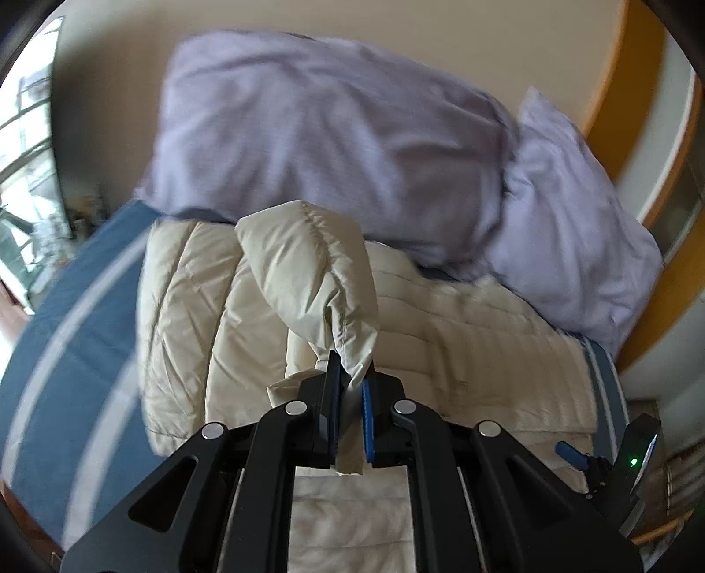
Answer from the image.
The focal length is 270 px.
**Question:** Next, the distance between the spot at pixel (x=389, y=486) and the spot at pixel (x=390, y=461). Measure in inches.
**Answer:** 6.8 in

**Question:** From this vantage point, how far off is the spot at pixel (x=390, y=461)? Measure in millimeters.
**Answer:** 65 mm

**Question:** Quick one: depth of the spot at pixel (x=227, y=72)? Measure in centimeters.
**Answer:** 26.9 cm

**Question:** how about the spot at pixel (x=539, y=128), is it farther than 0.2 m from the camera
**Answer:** yes

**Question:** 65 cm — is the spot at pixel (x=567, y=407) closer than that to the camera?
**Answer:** yes

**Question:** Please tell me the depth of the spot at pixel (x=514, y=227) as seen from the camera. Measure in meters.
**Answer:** 0.382 m

